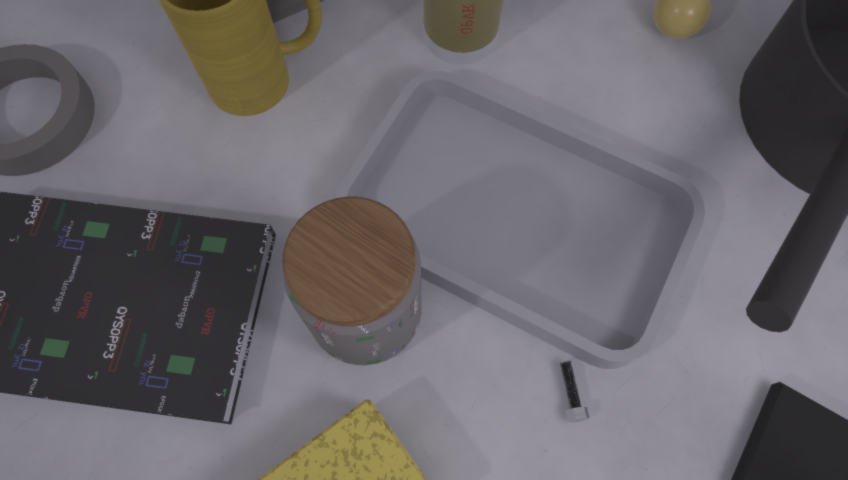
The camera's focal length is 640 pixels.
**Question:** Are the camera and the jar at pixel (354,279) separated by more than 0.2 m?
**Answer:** Yes

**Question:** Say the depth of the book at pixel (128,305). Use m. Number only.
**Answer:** 0.427

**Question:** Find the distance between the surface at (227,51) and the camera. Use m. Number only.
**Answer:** 0.434

